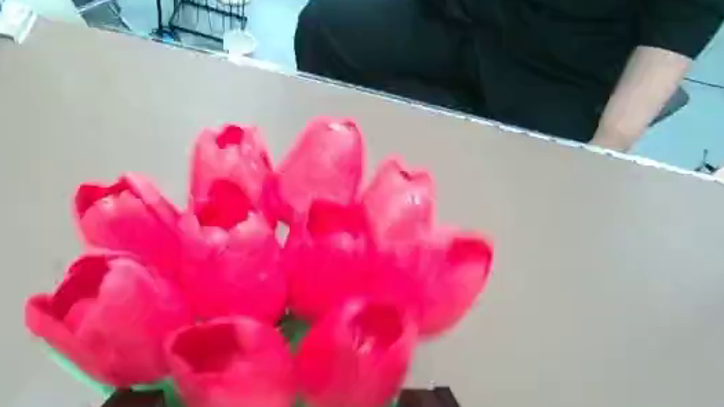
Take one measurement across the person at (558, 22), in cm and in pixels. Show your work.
True span ≈ 77.3 cm
Opposite edges: (298, 22), (721, 22)
Span in the image = 721 - 298 = 423 px
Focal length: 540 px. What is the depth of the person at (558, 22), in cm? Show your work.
Distance = focal length · true span / span in the image = 540 · 77.3 / 423 = 98.7 cm
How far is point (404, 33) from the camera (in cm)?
110.2
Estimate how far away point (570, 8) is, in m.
0.937
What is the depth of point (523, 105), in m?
1.051
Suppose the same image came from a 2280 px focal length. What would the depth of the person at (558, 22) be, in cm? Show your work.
Distance = focal length · true span / span in the image = 2280 · 77.3 / 423 = 416.7 cm
